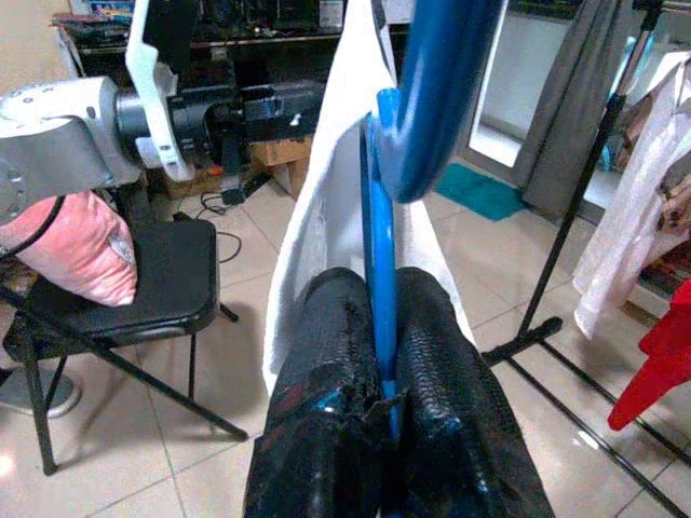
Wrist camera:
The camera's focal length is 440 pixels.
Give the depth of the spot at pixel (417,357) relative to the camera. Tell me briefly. 2.6 inches.
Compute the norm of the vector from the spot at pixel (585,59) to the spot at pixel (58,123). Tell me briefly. Best guess: 62.6 inches.
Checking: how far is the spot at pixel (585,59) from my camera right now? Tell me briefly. It's 54.9 inches away.
